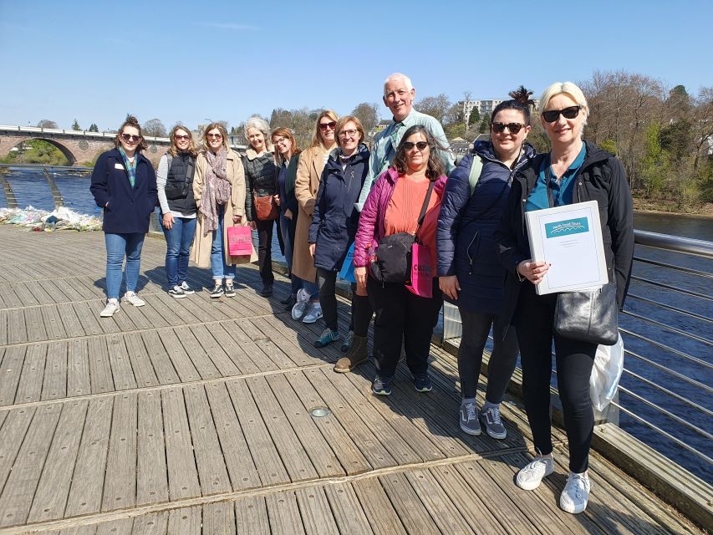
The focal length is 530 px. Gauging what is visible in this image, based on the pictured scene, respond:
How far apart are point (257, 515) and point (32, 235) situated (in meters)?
10.8

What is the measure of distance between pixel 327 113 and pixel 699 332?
12771mm

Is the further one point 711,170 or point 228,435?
point 711,170

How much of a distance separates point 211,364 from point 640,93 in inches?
2015

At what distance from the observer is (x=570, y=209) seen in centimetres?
199

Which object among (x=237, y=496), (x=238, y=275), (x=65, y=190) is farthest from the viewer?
(x=65, y=190)

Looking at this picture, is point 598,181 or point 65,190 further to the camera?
point 65,190

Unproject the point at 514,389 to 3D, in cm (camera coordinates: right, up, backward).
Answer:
(103, -79, -342)

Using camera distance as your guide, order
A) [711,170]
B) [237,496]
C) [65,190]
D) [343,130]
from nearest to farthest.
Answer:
[237,496], [343,130], [65,190], [711,170]

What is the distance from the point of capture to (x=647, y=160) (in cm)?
4228

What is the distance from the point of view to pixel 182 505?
2.31 m

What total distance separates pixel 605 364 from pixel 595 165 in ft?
3.62

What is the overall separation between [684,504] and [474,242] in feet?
4.81

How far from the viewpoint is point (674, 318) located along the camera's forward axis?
14.3 meters

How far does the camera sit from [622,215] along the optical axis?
2029 millimetres

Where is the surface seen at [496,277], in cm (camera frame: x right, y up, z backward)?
(72, -5, -269)

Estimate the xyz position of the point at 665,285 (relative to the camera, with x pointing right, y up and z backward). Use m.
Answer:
(1.75, -0.10, -2.97)

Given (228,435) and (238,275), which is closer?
(228,435)

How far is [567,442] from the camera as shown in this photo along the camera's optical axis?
9.41ft

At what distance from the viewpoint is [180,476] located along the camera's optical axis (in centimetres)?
252

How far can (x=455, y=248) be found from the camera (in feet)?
9.20

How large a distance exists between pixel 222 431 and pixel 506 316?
1693 millimetres

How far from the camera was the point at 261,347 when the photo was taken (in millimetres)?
4328
